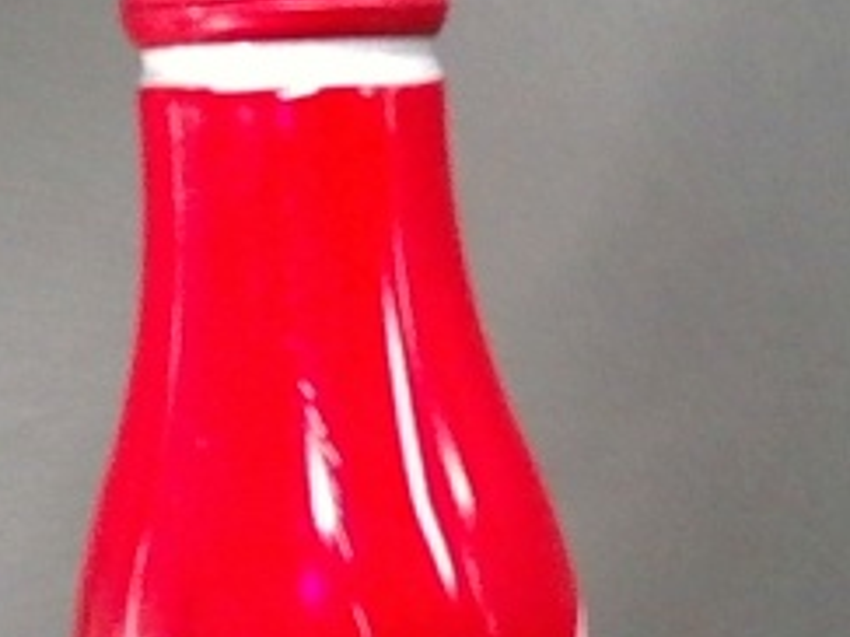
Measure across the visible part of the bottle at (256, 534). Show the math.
Real span ≈ 4.1 cm
Edge pixels: (88, 542), (553, 522)
Span in the image = sqrt((553 - 88)^2 + (542 - 522)^2) = 465 px
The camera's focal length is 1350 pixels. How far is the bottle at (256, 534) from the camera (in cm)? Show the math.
Distance = focal length * real span / span in the image = 1350 * 4.1 / 465 = 11.9 cm
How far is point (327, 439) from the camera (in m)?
0.11
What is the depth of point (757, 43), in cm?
25.1
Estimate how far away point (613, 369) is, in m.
0.26
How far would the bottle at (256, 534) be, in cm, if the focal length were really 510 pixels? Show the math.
Distance = focal length * real span / span in the image = 510 * 4.1 / 465 = 4.5 cm
